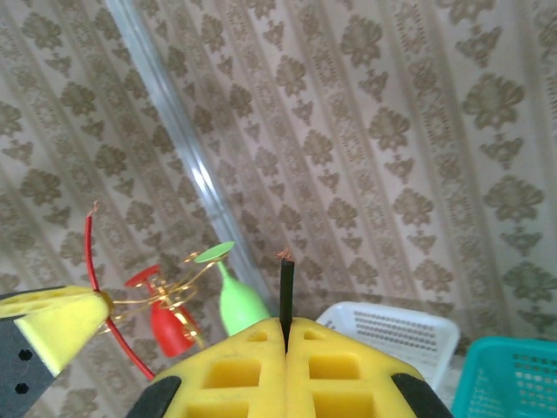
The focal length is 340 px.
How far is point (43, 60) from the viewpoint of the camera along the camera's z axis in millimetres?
652

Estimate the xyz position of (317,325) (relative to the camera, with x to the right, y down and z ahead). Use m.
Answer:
(0.009, 0.029, 0.086)

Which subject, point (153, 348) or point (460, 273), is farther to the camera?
point (153, 348)

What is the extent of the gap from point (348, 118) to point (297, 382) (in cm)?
53.6

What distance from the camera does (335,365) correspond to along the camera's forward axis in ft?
0.23

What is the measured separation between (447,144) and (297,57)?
276 millimetres

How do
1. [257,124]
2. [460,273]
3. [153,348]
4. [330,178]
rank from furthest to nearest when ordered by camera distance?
[153,348] > [257,124] > [330,178] > [460,273]

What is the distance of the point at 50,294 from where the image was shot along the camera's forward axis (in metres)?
0.20

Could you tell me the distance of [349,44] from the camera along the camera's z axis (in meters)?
0.50

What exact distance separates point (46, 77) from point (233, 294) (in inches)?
21.84

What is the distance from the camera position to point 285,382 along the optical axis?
6.2 cm

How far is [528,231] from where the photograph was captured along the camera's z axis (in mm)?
461

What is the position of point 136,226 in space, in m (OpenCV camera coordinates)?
(-0.323, 0.040, 0.755)

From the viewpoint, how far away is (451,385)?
1.688ft

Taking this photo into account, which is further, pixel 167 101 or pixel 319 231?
pixel 167 101

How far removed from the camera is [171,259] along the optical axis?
2.642 feet

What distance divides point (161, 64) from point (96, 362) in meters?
0.66

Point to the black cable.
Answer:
(286, 292)
